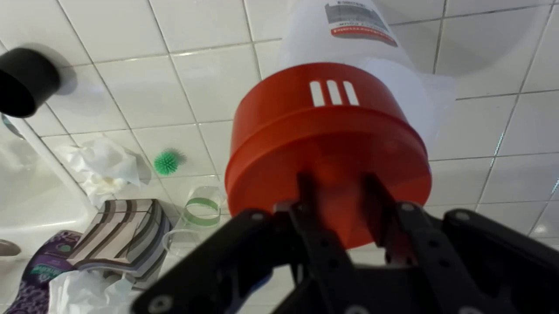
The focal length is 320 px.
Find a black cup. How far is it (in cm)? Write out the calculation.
Pixel: (29, 76)
Endpoints: (30, 49), (30, 116)
Size in pixels = 116 − 49 = 67 px
Real size ≈ 8.8 cm
Depth = focal length × real size ÷ size in pixels = 320 × 8.8 ÷ 67 = 42.0 cm
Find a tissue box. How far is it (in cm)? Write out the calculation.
Pixel: (119, 247)
Endpoints: (89, 226), (163, 249)
Size in pixels = √((163 − 89)² + (249 − 226)²) = 77 px
Real size ≈ 13.7 cm
Depth = focal length × real size ÷ size in pixels = 320 × 13.7 ÷ 77 = 56.9 cm
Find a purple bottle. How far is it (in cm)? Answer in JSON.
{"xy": [47, 265], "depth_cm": 65.2}
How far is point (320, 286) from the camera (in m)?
0.079
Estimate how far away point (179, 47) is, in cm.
41.3
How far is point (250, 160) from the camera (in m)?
0.148
